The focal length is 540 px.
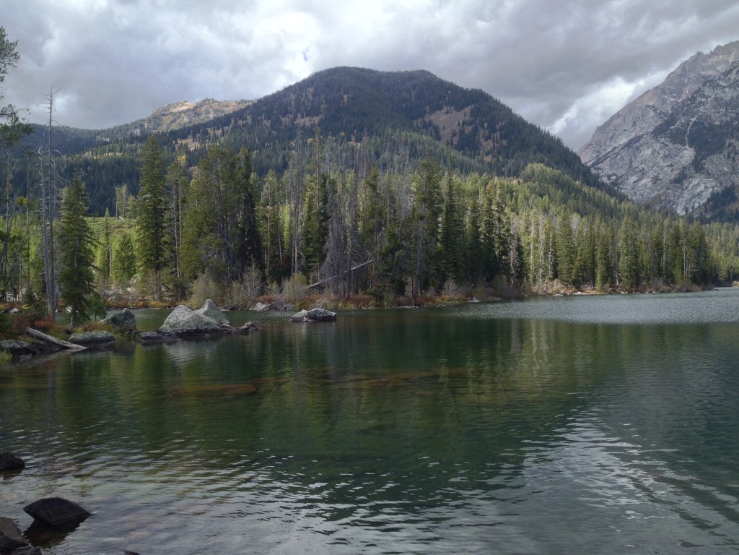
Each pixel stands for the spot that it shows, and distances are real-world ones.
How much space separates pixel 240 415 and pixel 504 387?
408 inches

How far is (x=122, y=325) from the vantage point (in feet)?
148

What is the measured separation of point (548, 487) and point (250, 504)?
622 centimetres

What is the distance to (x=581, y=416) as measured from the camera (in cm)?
1688

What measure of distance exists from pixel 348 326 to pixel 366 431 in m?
34.8

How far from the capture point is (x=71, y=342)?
130 ft

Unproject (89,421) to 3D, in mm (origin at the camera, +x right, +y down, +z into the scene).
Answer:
(-9204, 4738, 17641)

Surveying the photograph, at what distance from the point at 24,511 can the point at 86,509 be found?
3.54 ft

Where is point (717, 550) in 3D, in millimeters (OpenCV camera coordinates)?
(5623, 4400, 8656)

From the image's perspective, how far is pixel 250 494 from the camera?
11.2m

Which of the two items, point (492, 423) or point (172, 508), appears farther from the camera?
point (492, 423)

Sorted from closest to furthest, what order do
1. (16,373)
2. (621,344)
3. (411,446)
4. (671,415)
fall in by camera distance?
1. (411,446)
2. (671,415)
3. (16,373)
4. (621,344)

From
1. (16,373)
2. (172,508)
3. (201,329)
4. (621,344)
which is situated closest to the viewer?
(172,508)

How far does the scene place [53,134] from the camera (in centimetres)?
4359

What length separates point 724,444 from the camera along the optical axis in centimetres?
1395

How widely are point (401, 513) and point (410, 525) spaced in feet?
1.70

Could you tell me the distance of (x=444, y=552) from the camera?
8.75m

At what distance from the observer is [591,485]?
11430 mm

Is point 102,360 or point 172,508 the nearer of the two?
point 172,508

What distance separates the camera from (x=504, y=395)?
19984 millimetres

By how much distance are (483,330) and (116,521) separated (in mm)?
36520

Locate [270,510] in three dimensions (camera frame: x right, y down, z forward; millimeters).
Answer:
(-1929, 4525, 10422)

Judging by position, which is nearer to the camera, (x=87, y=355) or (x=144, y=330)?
(x=87, y=355)
